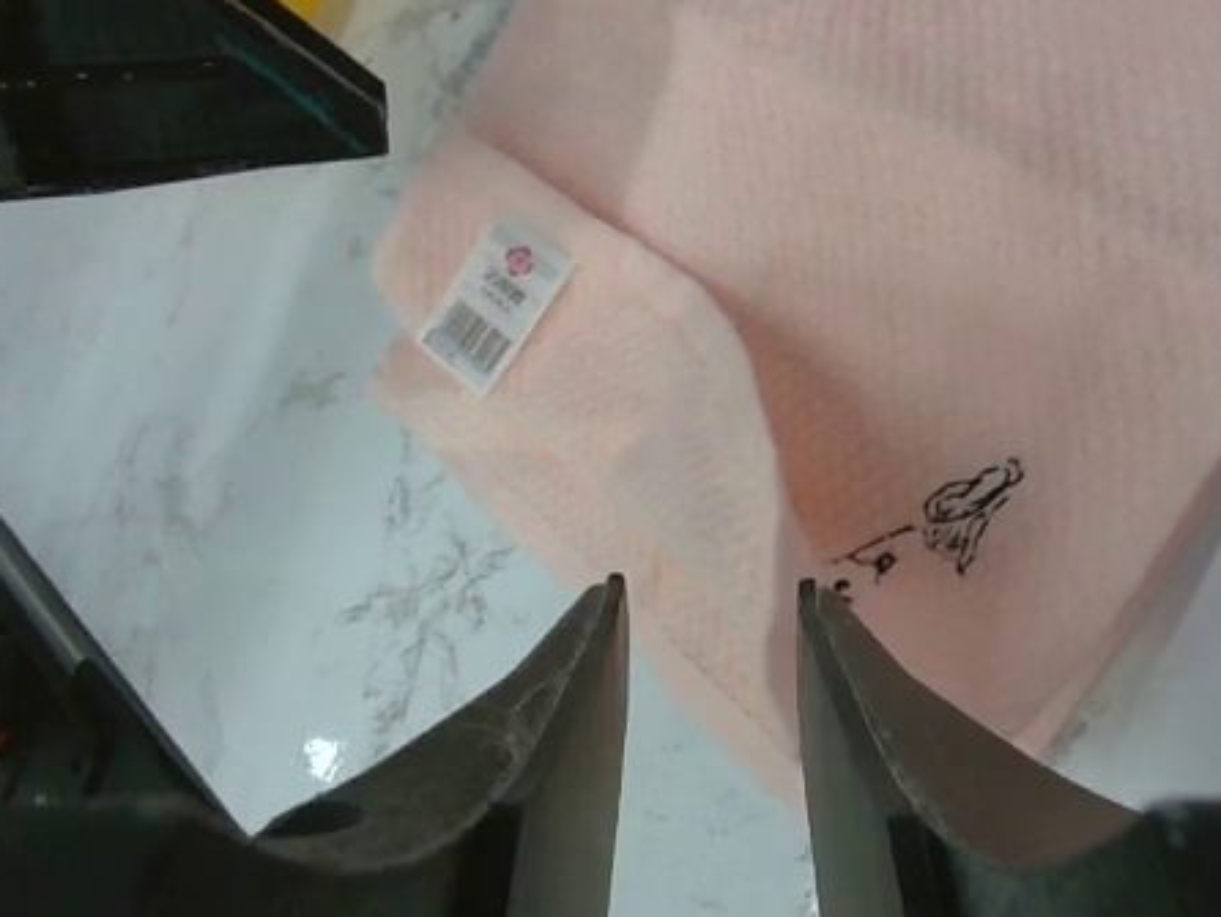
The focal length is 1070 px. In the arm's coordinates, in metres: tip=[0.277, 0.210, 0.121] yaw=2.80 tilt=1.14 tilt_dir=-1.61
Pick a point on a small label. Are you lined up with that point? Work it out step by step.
Small label: at (518, 269)
Where the gripper would land if lowered vertically: (976, 628)
Gap right in the image: about -0.130 m
Gap up in the image: about 0.108 m
Image right, in the arm's axes = (cos(yaw), sin(yaw)) = (cos(2.80), sin(2.80)) = (-0.942, 0.335)
Image up, in the arm's axes = (-sin(yaw), cos(yaw)) = (-0.335, -0.942)
Move = gap right * image right + gap up * image up = -0.130 * (-0.942, 0.335) + 0.108 * (-0.335, -0.942) = (0.086, -0.145) m
New position = tip + move = (0.277, 0.210) + (0.086, -0.145) = (0.363, 0.065) m
Distance to move = sqrt(0.086^2 + (-0.145)^2) = 0.169 m
Lined up (within 0.02 m)? 0.169 >= 0.02, so no
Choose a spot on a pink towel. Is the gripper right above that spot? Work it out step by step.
Pink towel: at (951, 138)
Where the gripper would land if lowered vertically: (976, 628)
Gap right in the image: about 0.000 m
Gap up in the image: about 0.118 m
Image right, in the arm's axes = (cos(yaw), sin(yaw)) = (cos(2.80), sin(2.80)) = (-0.942, 0.335)
Image up, in the arm's axes = (-sin(yaw), cos(yaw)) = (-0.335, -0.942)
Move = gap right * image right + gap up * image up = 0.000 * (-0.942, 0.335) + 0.118 * (-0.335, -0.942) = (-0.040, -0.111) m
New position = tip + move = (0.277, 0.210) + (-0.040, -0.111) = (0.237, 0.099) m
Distance to move = sqrt((-0.040)^2 + (-0.111)^2) = 0.118 m
Lined up (within 0.02 m)? 0.118 >= 0.02, so no
